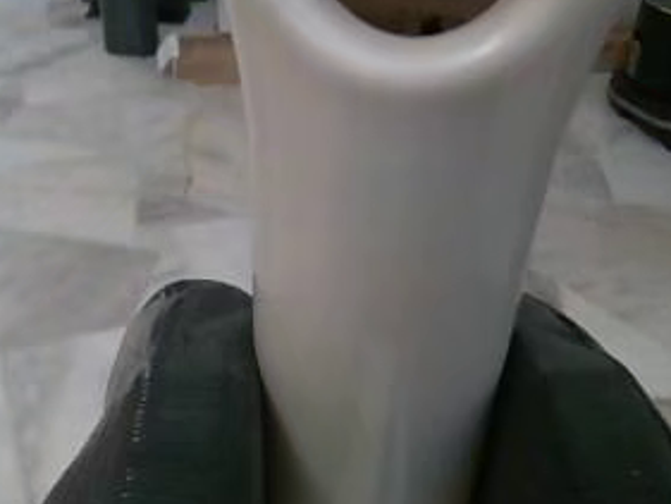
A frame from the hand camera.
depth of the point at (x=526, y=118)
Give it in millimeters. Digits only. 64
Say the depth of the point at (x=297, y=435). Give it in millimeters. Digits only. 80
Work out how far the point at (x=385, y=189) is from the camera's viewpoint. Give it in millimeters. Digits only. 64
How far from the camera would you say the point at (x=507, y=242) is in millimeters? Digits only. 70
From this vantage point, how far off is the point at (x=407, y=166) in millimeters? Digits only. 63
depth from camera for the point at (x=445, y=337)
Give it in millimeters. Digits only. 72
